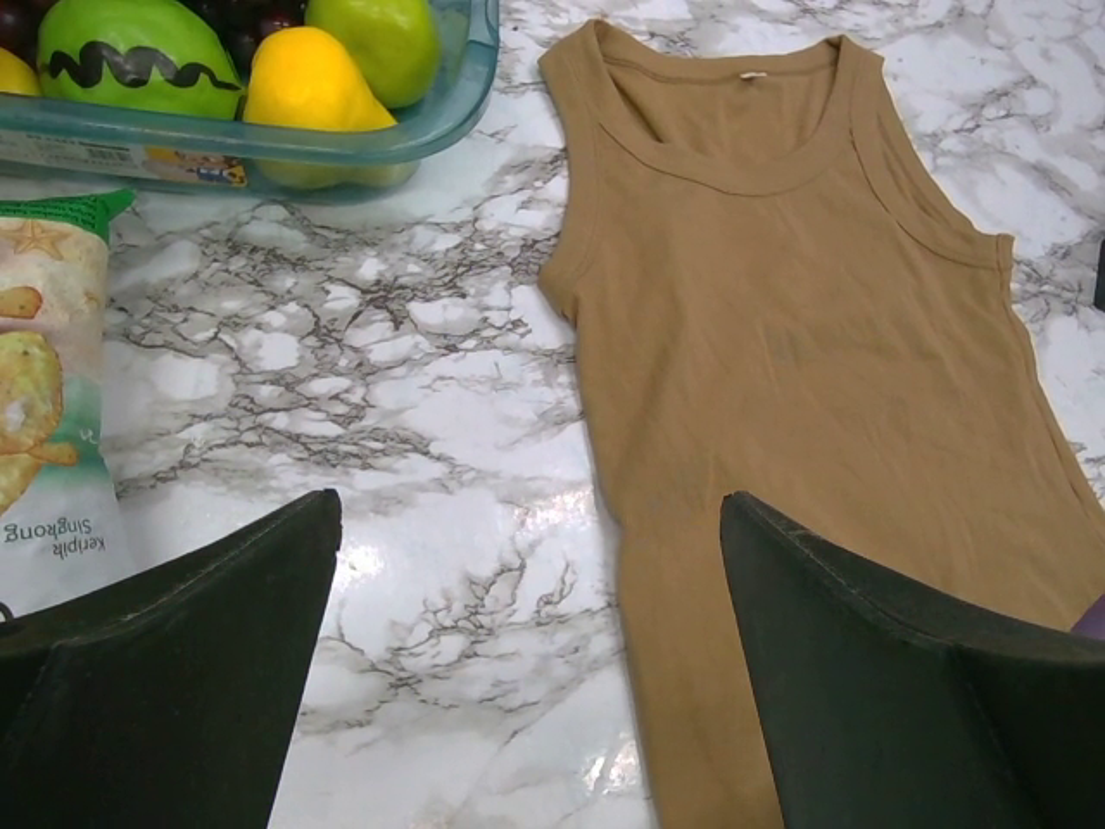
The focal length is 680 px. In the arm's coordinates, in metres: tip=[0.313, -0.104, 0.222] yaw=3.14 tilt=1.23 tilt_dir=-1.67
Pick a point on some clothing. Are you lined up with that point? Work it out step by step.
Clothing: at (803, 341)
Going straight down, the gripper lands at: (443, 593)
Offset right in the picture ≈ 0.217 m
Offset up in the picture ≈ 0.158 m
Picture right, in the arm's axes = (cos(yaw), sin(yaw)) = (cos(3.14), sin(3.14)) = (-1.000, 0.002)
Picture up, in the arm's axes = (-sin(yaw), cos(yaw)) = (-0.002, -1.000)
Move = offset right · picture right + offset up · picture up = 0.217 · (-1.000, 0.002) + 0.158 · (-0.002, -1.000) = (-0.217, -0.158) m
Target = tip + move = (0.313, -0.104) + (-0.217, -0.158) = (0.096, -0.262) m
Length of the move = √((-0.217)² + (-0.158)²) = 0.268 m
Lined up (within 0.02 m)? 0.268 ≥ 0.02, so no
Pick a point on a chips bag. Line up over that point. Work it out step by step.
Chips bag: at (63, 548)
Going straight down, the gripper lands at: (443, 593)
Offset right in the picture ≈ -0.143 m
Offset up in the picture ≈ 0.007 m
Picture right, in the arm's axes = (cos(yaw), sin(yaw)) = (cos(3.14), sin(3.14)) = (-1.000, 0.002)
Picture up, in the arm's axes = (-sin(yaw), cos(yaw)) = (-0.002, -1.000)
Move = offset right · picture right + offset up · picture up = -0.143 · (-1.000, 0.002) + 0.007 · (-0.002, -1.000) = (0.143, -0.007) m
Target = tip + move = (0.313, -0.104) + (0.143, -0.007) = (0.456, -0.111) m
Length of the move = √(0.143² + (-0.007)²) = 0.143 m
Already lined up (within 0.02 m)? 0.143 ≥ 0.02, so no
